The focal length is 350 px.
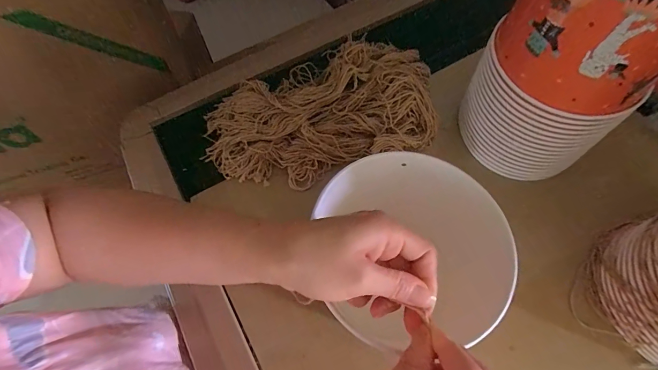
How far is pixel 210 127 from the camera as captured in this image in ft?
1.61

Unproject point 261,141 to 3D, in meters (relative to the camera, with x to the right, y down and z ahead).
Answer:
(-0.087, -0.056, 0.448)

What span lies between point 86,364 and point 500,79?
45.8 centimetres

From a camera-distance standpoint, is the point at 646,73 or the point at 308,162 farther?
the point at 308,162

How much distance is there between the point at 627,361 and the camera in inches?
13.91

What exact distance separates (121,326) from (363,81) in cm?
38.3

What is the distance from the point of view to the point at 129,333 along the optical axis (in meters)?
0.32

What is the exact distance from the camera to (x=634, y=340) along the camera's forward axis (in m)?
0.34

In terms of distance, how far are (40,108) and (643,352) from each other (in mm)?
822

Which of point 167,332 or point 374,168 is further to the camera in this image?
point 167,332

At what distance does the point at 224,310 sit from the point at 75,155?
0.45 m

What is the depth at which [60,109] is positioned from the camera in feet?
1.76

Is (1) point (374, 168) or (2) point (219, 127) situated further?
(2) point (219, 127)

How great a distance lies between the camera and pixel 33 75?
480mm

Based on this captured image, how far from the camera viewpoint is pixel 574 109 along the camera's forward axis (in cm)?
33.1

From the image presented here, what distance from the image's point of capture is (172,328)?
38.3 centimetres

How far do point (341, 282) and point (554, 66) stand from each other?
27.7 centimetres

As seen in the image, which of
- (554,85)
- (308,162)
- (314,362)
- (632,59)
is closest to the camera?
(632,59)

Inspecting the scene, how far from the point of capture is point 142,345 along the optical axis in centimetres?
32.1

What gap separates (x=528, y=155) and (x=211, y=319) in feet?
1.36

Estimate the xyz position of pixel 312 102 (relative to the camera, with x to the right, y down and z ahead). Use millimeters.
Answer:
(-22, -107, 447)

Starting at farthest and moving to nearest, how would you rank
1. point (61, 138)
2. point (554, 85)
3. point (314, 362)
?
point (61, 138)
point (314, 362)
point (554, 85)

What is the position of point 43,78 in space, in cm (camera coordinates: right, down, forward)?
(-39.8, -14.8, 48.4)
